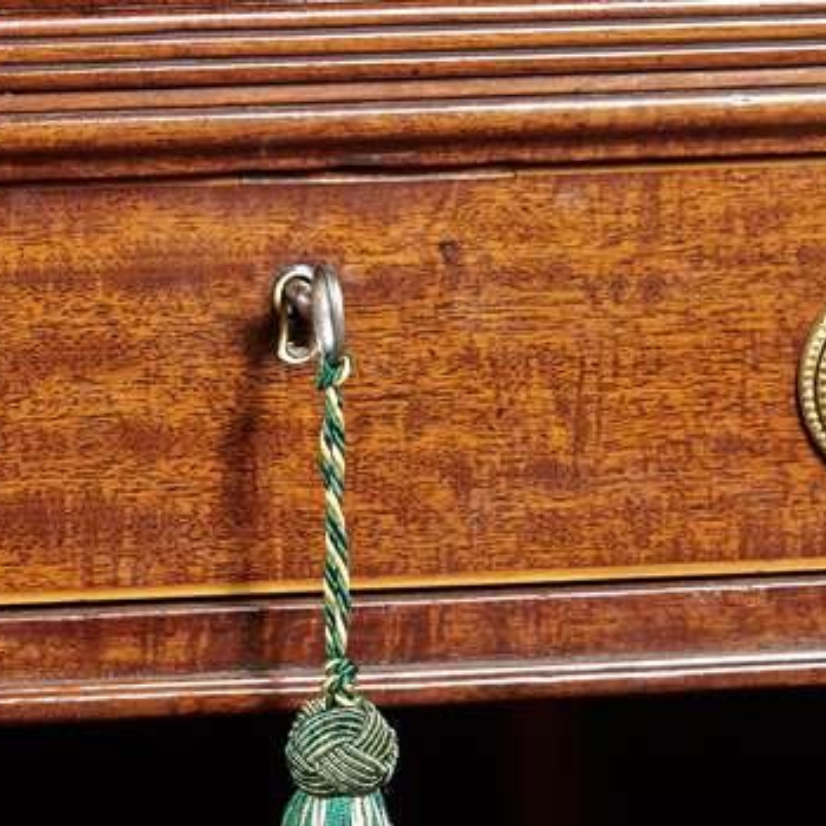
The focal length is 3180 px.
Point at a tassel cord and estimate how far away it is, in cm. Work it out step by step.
Pixel: (336, 534)
Opposite edges: (329, 357), (338, 704)
Size in the image = √((338 - 329)² + (704 - 357)²) = 347 px
Physical size ≈ 7.5 cm
Depth = focal length × physical size / size in the image = 3180 × 7.5 / 347 = 68.7 cm
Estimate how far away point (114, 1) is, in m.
0.687
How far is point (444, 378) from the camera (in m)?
0.703
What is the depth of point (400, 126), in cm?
68.9
